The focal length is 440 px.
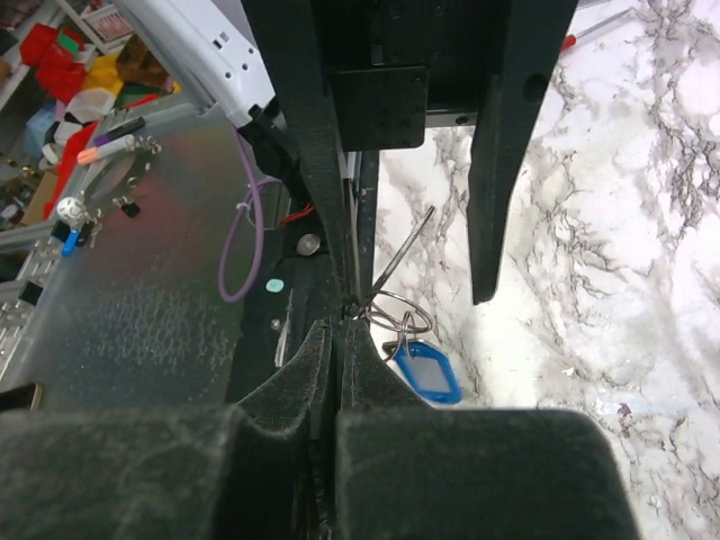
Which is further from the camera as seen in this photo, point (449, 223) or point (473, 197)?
point (449, 223)

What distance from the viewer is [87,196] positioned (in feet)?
2.51

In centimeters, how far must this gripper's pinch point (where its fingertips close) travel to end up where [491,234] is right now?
6.5

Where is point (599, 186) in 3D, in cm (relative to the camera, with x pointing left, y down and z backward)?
(-23.2, -8.6, -43.1)

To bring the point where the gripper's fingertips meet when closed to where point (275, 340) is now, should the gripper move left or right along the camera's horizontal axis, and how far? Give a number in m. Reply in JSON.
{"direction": "left", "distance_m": 0.089}

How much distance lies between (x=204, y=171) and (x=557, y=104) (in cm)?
50.2

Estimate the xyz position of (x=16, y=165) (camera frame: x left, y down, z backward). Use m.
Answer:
(1.603, -0.495, -2.011)

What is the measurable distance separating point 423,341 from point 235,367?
206 mm

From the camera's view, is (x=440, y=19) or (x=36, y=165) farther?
(x=36, y=165)

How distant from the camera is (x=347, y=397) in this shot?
0.08 m

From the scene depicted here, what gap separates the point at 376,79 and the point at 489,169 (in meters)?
0.06

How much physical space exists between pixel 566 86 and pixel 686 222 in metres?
0.22

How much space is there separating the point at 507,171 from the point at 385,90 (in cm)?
6.0

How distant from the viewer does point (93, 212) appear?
73.1 centimetres

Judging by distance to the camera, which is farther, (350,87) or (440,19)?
(350,87)

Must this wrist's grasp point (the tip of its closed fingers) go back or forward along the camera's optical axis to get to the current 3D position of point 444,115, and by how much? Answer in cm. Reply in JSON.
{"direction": "forward", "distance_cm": 4.1}

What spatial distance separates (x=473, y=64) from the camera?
166mm

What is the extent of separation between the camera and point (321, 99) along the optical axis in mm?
148

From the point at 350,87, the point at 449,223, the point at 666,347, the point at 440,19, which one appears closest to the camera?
the point at 440,19

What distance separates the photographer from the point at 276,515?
0.171 feet

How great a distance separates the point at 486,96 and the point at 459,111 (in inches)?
1.23

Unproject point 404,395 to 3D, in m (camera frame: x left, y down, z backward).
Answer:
(-0.008, 0.023, -0.082)

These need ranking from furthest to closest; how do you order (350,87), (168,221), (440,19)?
(168,221)
(350,87)
(440,19)

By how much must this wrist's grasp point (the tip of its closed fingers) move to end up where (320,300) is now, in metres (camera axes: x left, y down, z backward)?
(0.041, 0.011, -0.330)

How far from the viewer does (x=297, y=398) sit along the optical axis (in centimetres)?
8.2

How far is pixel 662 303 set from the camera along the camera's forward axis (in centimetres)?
35.7

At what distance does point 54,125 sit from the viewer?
2073mm
